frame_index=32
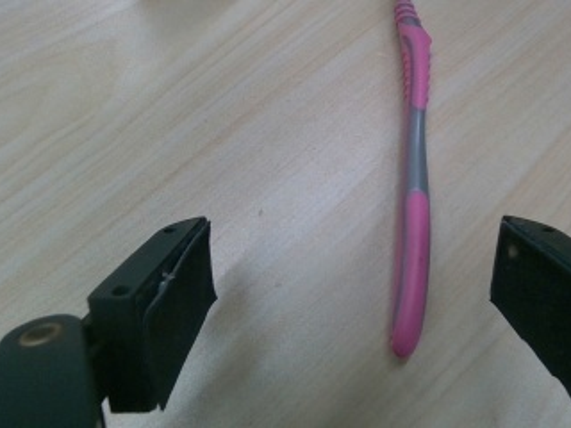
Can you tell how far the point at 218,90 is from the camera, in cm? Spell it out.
Fifteen centimetres.
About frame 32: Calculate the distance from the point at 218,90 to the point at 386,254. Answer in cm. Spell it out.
Nine centimetres.
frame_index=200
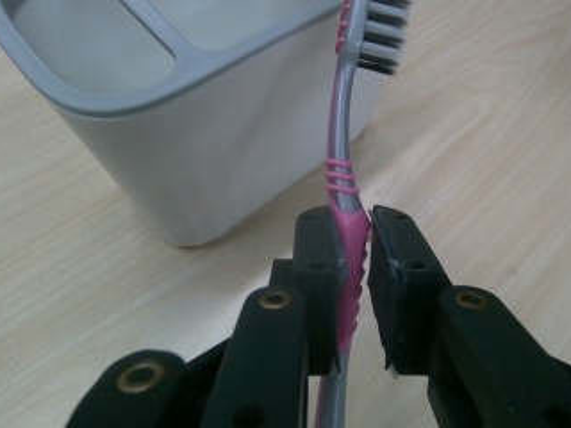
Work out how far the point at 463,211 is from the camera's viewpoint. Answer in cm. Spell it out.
Twenty-two centimetres.
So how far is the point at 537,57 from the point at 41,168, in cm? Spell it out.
Thirty-four centimetres.
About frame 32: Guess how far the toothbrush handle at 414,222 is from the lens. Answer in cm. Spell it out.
Twelve centimetres.
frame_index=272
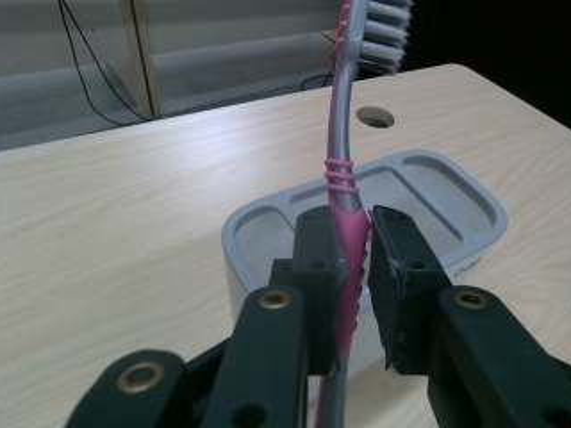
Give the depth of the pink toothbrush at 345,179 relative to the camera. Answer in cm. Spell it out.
Eleven centimetres.
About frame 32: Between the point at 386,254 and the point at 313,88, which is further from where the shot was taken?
The point at 313,88.
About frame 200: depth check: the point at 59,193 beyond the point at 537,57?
No.
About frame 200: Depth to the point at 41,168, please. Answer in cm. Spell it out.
Twenty-two centimetres.
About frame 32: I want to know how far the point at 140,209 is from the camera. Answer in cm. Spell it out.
Thirteen centimetres.
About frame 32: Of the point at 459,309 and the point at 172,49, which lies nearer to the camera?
The point at 459,309.
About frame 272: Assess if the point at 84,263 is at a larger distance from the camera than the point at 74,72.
No.
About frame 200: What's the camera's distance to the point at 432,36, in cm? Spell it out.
Twenty-eight centimetres.
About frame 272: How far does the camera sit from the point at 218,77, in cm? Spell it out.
One hundred seventy-five centimetres.
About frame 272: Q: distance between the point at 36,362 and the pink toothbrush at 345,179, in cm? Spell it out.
Twenty-four centimetres.
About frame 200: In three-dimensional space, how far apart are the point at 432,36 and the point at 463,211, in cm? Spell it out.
Fourteen centimetres.
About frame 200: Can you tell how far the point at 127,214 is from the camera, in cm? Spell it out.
Twenty-one centimetres.
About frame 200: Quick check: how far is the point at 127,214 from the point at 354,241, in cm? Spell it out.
Fifteen centimetres.
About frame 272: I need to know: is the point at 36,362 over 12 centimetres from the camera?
Yes.
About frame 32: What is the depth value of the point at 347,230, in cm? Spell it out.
Thirteen centimetres.
